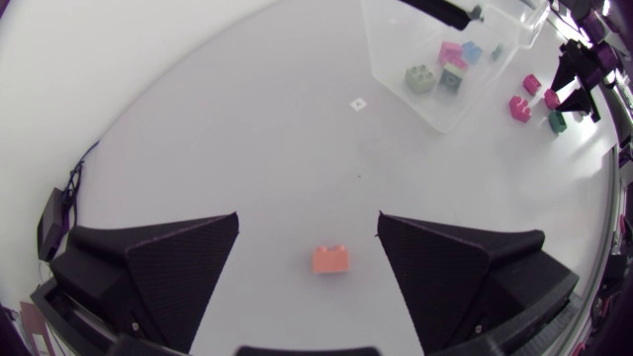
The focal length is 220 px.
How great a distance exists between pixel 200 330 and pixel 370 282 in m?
0.204

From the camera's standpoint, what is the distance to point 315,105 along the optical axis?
0.287 meters

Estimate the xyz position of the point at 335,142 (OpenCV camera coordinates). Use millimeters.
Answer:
(33, -21, 258)

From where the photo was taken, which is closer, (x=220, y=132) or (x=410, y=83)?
(x=410, y=83)

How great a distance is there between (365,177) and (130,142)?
42.8cm

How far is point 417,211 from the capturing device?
208mm

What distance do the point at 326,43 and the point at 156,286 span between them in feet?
1.273

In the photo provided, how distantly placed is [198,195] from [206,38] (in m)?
0.381

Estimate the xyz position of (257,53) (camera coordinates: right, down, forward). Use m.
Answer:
(-0.089, -0.192, 0.363)

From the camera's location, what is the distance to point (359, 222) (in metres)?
0.216

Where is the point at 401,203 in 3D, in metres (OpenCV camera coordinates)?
(0.097, 0.043, 0.215)

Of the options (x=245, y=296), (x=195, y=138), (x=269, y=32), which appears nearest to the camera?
(x=245, y=296)

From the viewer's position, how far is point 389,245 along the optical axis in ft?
0.294

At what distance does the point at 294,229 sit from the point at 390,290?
116 millimetres

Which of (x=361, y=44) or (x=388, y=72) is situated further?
(x=361, y=44)

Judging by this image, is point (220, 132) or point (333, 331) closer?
point (333, 331)

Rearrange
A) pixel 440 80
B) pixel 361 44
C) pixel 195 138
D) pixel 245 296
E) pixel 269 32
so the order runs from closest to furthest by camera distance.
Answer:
pixel 245 296
pixel 440 80
pixel 195 138
pixel 361 44
pixel 269 32

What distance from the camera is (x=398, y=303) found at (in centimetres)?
17.3

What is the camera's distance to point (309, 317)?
18.2 centimetres

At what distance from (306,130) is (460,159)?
193mm

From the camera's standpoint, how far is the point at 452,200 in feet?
0.670

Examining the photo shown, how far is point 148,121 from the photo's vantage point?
352 millimetres

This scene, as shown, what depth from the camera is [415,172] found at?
0.741ft
